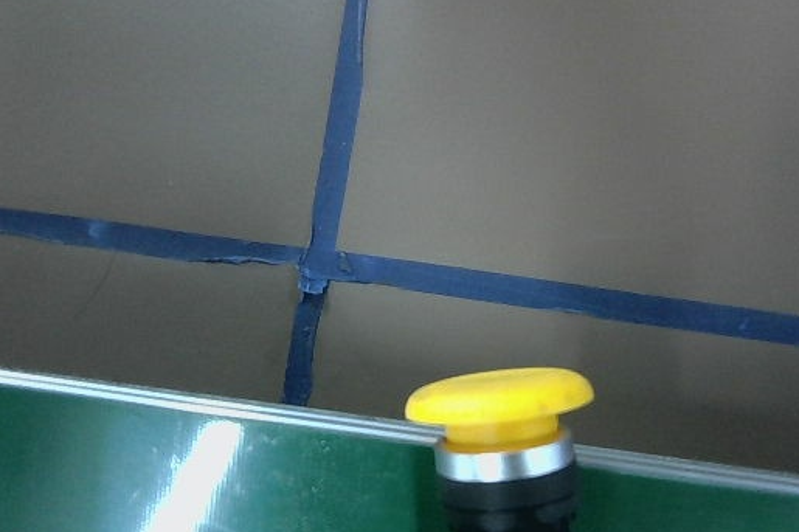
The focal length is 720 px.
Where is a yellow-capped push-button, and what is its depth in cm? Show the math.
Position in the image: (498, 410)
Endpoints: (414, 420), (590, 400)
Apparent size = sqrt((590 - 414)^2 + (420 - 400)^2) = 177 px
True size: about 3.8 cm
Depth = focal length * true size / apparent size = 720 * 3.8 / 177 = 15.5 cm
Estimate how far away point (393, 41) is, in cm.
24.7
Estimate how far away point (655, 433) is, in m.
0.241
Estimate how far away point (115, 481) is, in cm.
17.8
